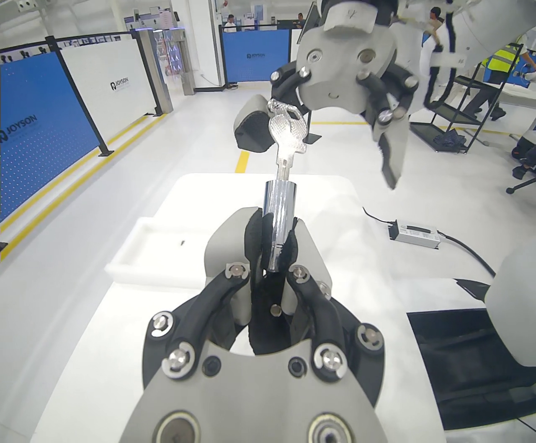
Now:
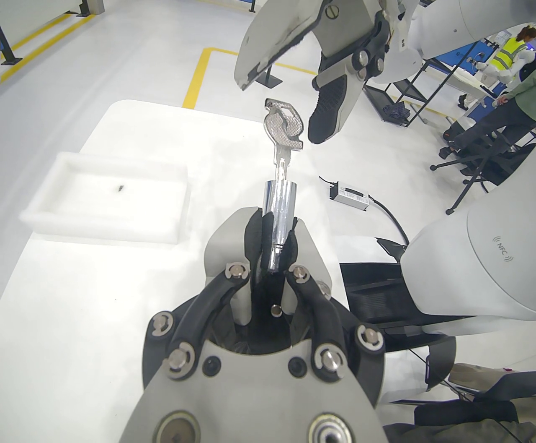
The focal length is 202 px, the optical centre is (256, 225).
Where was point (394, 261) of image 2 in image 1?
[483, 305]
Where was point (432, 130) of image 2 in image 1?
[497, 151]
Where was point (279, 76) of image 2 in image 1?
[318, 132]
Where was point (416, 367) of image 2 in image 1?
[521, 435]
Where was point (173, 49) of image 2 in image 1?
[226, 129]
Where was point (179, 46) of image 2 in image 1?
[231, 126]
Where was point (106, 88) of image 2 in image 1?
[176, 167]
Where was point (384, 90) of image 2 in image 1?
[430, 122]
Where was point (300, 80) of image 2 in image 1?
[338, 132]
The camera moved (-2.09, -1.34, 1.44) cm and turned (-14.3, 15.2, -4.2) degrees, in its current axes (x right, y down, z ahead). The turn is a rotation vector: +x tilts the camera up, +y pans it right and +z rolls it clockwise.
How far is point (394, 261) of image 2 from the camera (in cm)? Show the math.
In image 1: (483, 305)
Lens distortion: too large to triangulate
Estimated depth ≈ 81.7 cm
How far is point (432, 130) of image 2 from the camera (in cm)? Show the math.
In image 1: (497, 151)
Lens distortion: too large to triangulate
Estimated depth ≈ 251.7 cm
